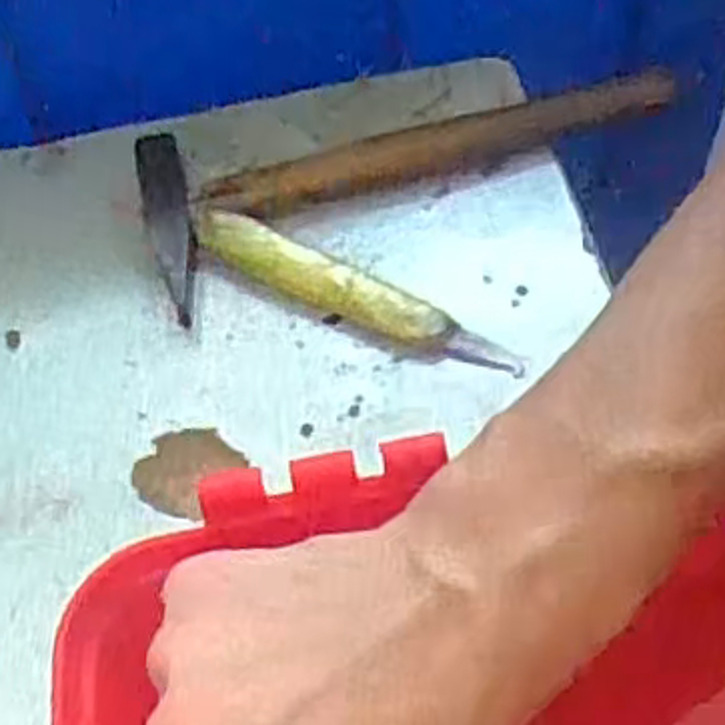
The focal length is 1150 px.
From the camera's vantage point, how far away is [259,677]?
0.26 m

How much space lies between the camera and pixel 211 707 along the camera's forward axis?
252mm

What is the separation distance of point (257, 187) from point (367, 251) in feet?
0.17

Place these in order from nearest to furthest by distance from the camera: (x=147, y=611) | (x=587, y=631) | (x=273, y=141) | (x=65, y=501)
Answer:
(x=587, y=631) → (x=147, y=611) → (x=65, y=501) → (x=273, y=141)

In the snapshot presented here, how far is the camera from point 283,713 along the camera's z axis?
9.81 inches

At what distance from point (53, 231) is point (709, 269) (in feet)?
0.96

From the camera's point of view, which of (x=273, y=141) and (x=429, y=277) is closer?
(x=429, y=277)

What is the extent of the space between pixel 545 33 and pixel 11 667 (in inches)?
18.96

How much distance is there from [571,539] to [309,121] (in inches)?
11.41

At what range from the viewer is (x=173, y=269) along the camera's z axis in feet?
1.50

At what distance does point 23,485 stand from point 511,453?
20.8 cm

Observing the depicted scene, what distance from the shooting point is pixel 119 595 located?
308mm

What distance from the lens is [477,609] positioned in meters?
0.26

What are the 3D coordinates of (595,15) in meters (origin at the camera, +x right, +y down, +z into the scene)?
(0.139, -0.207, 0.677)

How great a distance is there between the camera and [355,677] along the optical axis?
254mm

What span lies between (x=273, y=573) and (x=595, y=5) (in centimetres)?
49.7

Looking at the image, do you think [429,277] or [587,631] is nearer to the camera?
[587,631]

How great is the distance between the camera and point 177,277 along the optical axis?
45.4 cm

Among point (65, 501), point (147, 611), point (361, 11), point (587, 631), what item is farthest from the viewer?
point (361, 11)

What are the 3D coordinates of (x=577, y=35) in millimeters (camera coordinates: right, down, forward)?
(131, -200, 693)

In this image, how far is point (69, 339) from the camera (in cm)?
44.7

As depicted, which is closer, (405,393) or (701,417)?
(701,417)

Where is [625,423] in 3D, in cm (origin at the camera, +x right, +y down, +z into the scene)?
(6.2, 1.4, 27.2)
